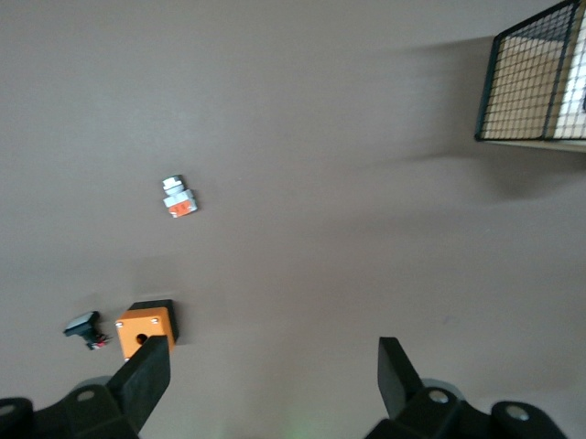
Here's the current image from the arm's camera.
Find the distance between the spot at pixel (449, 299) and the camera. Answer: 63.5 cm.
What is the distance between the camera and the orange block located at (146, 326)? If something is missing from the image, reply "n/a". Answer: 56.3 cm.
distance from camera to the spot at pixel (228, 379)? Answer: 66.1 cm.
